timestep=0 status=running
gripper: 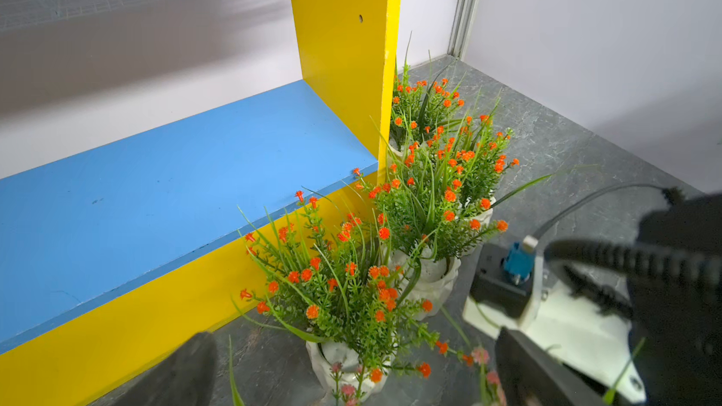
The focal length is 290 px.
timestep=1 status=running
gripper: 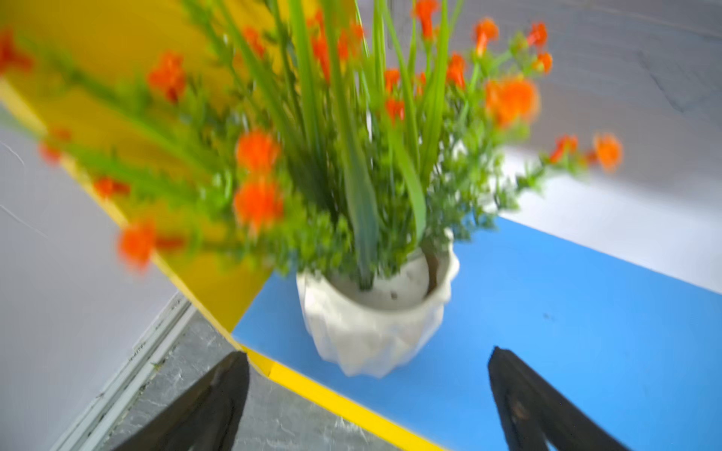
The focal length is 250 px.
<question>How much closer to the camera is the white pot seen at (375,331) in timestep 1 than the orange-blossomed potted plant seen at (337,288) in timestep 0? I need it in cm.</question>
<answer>10.4 cm.</answer>
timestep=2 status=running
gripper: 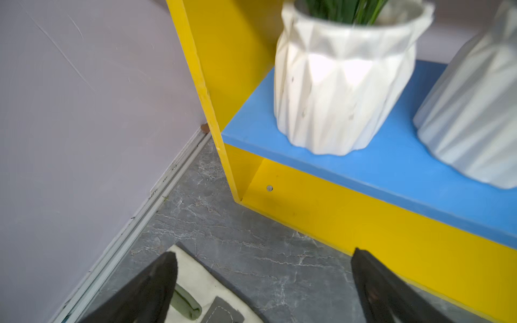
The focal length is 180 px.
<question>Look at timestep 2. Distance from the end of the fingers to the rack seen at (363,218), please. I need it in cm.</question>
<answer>~20.7 cm.</answer>
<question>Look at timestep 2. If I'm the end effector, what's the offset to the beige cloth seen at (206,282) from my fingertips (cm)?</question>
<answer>6.3 cm left; 13.0 cm down; 6.7 cm forward.</answer>
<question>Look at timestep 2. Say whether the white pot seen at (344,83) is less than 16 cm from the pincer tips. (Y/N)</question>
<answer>Y.</answer>
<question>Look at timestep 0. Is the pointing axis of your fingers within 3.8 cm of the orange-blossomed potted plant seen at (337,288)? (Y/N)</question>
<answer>N.</answer>
